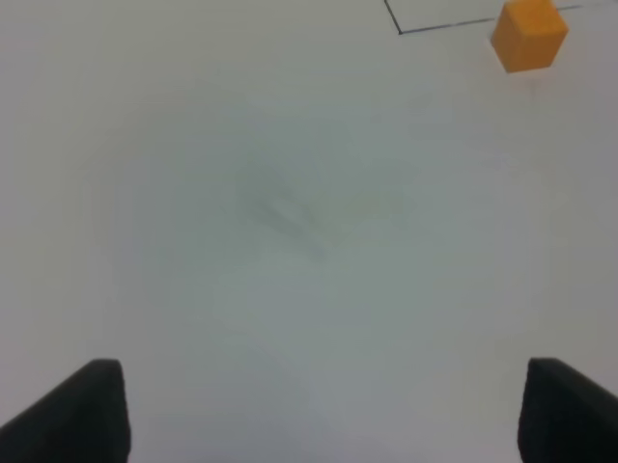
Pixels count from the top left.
The photo places the surface at [458, 68] at a depth of 0.500 metres.
Of the two, the surface at [450, 210] and the surface at [259, 425], the farther is the surface at [450, 210].
The distance between the lens and the surface at [244, 321] is 0.377 metres.
Measured in 3D, the distance from the surface at [259, 425] to the surface at [264, 158] is 0.197 metres.
The surface at [264, 158] has a depth from the camera of 0.446 metres.
The surface at [614, 258] is at a depth of 0.403 metres.
The camera sees the surface at [468, 232] at a depth of 0.414 metres.
The distance of the surface at [468, 232] from the surface at [614, 258] is about 0.098 metres.
